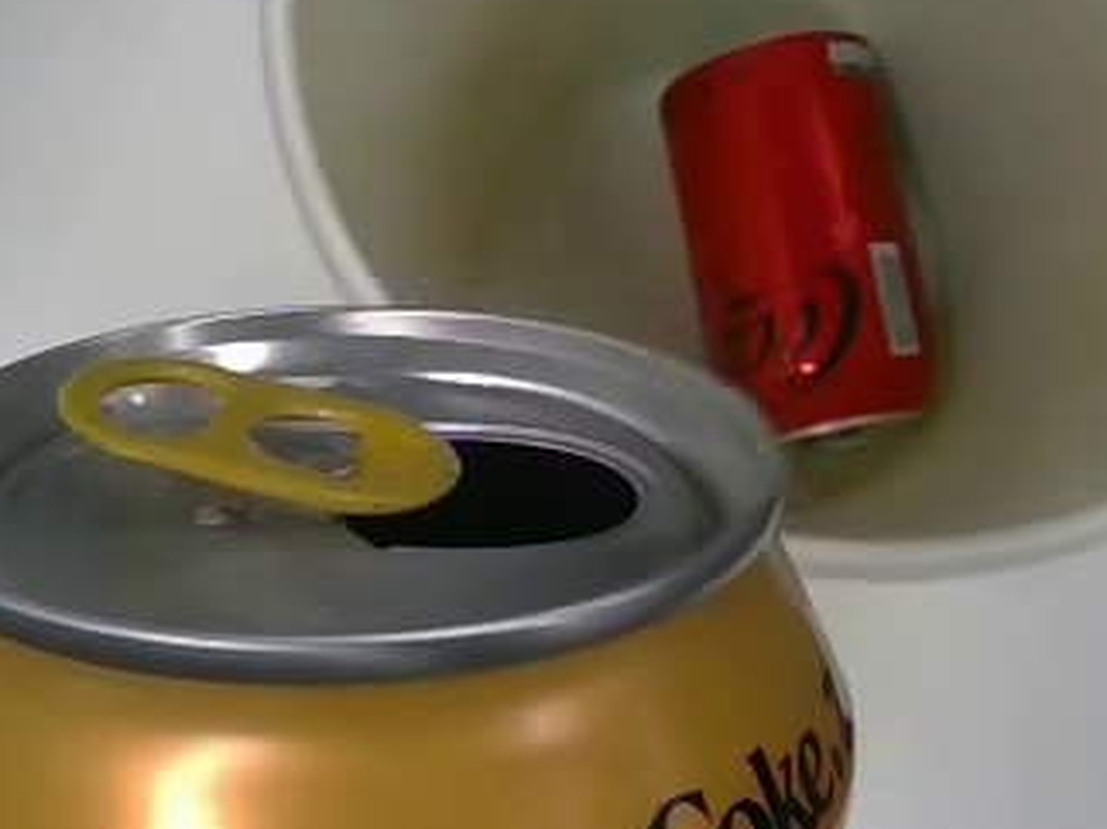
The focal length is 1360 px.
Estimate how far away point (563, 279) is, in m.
0.456
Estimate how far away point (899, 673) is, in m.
0.456
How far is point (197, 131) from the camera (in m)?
0.490
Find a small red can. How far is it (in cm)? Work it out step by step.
Pixel: (803, 231)
Endpoints: (762, 44), (840, 433)
Size in pixels = √((840 - 762)² + (433 - 44)²) = 397 px
Actual size ≈ 11.6 cm
Depth = focal length · actual size / size in pixels = 1360 · 11.6 / 397 = 39.7 cm
